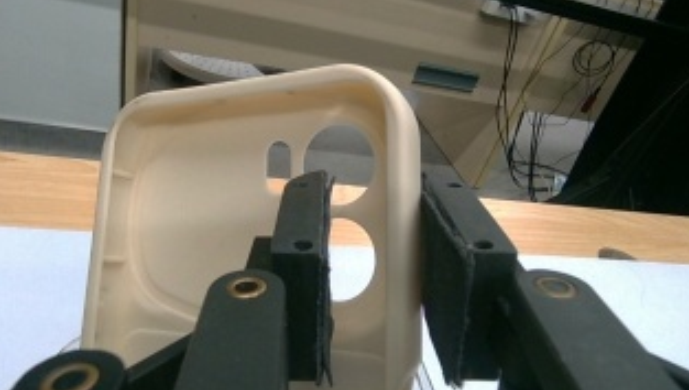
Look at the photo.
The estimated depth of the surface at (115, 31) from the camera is 114.4 centimeters.
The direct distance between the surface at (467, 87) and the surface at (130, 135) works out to 150.0 centimeters.
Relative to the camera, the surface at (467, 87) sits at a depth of 151.4 centimeters.
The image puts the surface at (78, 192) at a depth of 30.2 centimeters.
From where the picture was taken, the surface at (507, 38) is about 142.2 centimeters away.
